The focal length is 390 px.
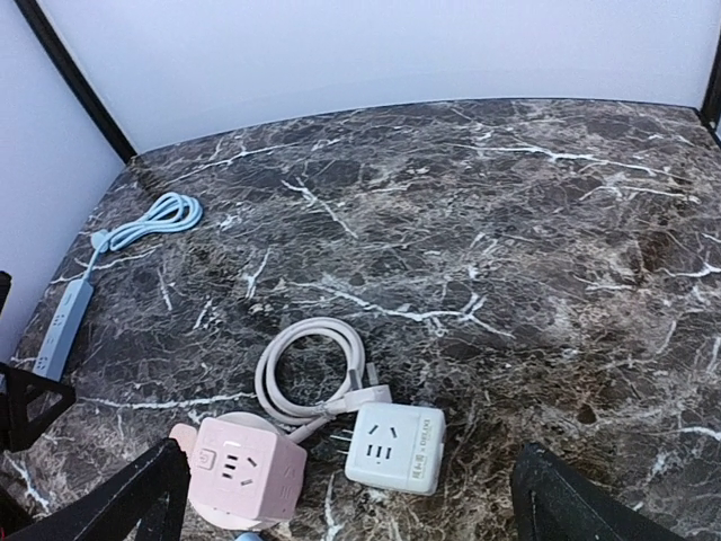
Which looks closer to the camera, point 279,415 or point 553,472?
point 553,472

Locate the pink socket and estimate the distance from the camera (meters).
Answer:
(242, 475), 0.210 meters

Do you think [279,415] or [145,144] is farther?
[145,144]

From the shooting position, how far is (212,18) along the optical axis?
512mm

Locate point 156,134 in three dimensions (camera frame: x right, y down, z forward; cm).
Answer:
(-42.8, -30.2, 74.4)

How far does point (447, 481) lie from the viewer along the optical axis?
0.254m

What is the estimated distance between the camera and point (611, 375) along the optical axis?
0.260m

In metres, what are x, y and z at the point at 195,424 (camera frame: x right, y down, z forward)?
(-0.151, 0.148, 0.336)

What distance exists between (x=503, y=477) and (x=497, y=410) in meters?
0.054

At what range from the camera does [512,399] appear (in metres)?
0.278

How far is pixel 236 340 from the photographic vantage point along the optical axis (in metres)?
0.383

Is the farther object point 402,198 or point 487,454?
point 402,198

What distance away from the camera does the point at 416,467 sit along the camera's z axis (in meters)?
0.216

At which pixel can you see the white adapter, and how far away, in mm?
(394,450), 226 mm

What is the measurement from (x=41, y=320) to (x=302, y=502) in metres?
0.554

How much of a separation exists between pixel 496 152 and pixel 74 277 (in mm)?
682

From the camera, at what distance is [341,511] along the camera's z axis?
0.851 feet

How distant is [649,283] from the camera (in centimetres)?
29.2

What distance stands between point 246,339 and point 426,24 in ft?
1.604
